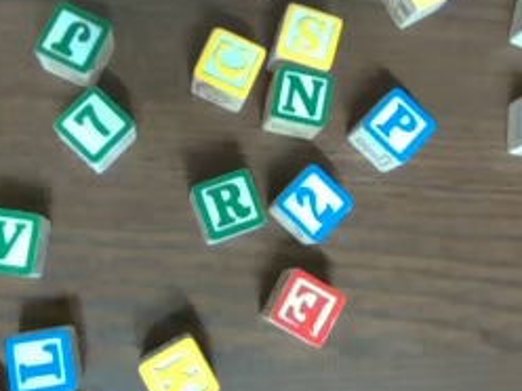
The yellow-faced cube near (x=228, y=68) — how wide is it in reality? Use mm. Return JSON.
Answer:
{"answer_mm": 29}
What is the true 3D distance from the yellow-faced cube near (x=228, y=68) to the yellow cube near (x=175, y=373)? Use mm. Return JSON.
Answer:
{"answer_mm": 155}
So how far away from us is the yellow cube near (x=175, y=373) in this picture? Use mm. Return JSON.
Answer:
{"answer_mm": 330}
